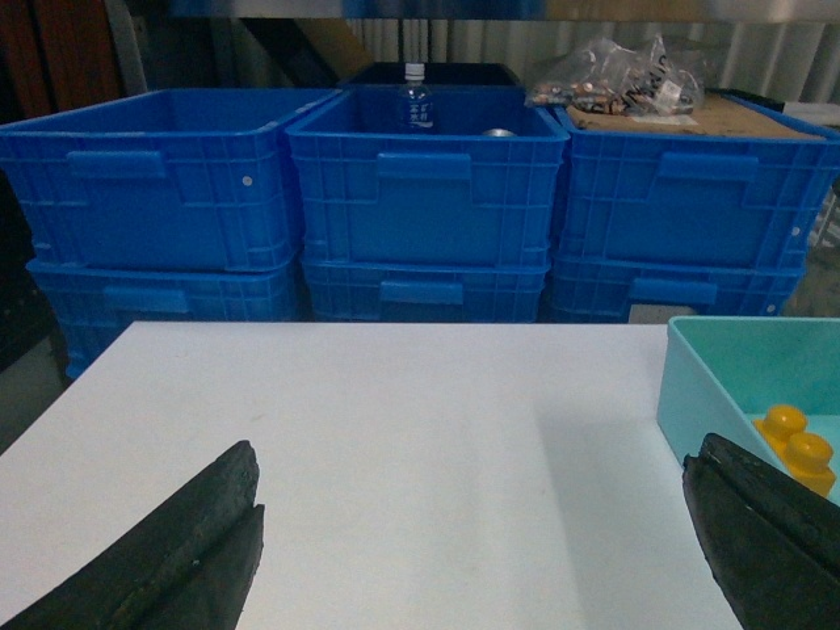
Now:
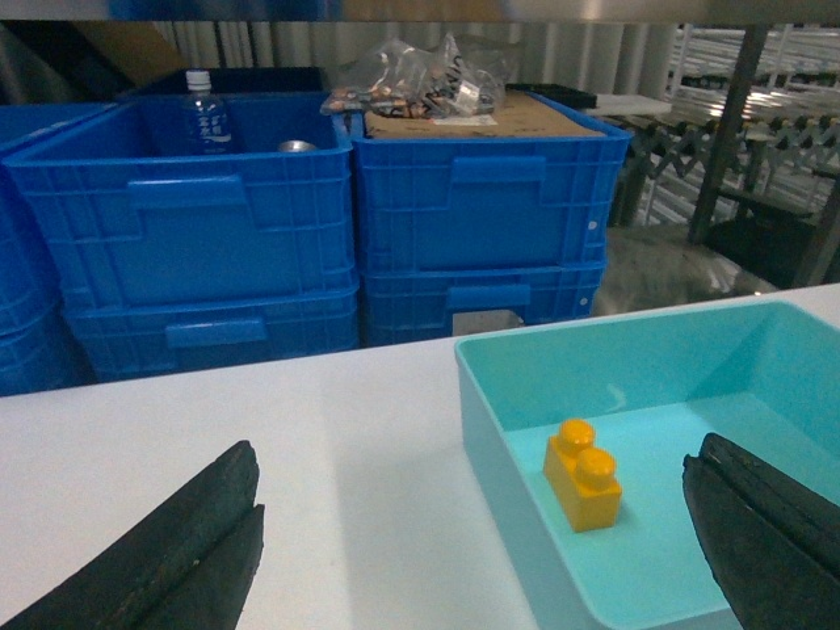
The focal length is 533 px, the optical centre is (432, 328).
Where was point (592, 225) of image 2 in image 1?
[795, 231]
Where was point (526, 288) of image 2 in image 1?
[713, 287]
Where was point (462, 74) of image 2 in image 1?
[666, 73]
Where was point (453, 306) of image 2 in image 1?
[635, 296]
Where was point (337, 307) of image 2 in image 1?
[529, 283]
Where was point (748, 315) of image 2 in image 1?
out of view
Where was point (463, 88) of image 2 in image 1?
[665, 87]
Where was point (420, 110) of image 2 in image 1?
[620, 107]
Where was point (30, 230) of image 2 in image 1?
[291, 189]
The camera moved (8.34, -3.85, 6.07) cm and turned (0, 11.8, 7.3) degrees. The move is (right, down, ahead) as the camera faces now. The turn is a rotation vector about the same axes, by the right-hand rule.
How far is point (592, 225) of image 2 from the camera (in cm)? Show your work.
In image 1: (795, 231)
Lens distortion: small
Corrected for the turn = (795, 231) rotated by (0, -11.8, -7.3) degrees = (640, 207)
Shift in x = 640 − 592 = 48 px
Pixels from centre = 640 − 432 = 208 px
Depth = (focal length × move right − pixels from centre × move ahead) ÷ shift = (533 × 8.34 − 208 × 6.07) ÷ 48 = (4445.22 − 1262.56) ÷ 48 = 3182.66 ÷ 48 = 66.3 cm
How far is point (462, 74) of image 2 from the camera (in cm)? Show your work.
In image 1: (666, 73)
Lens distortion: small
Corrected for the turn = (666, 73) rotated by (0, -11.8, -7.3) degrees = (513, 69)
Shift in x = 513 − 462 = 51 px
Pixels from centre = 513 − 432 = 81 px
Depth = (focal length × move right − pixels from centre × move ahead) ÷ shift = (533 × 8.34 − 81 × 6.07) ÷ 51 = (4445.22 − 491.67) ÷ 51 = 3953.55 ÷ 51 = 77.5 cm
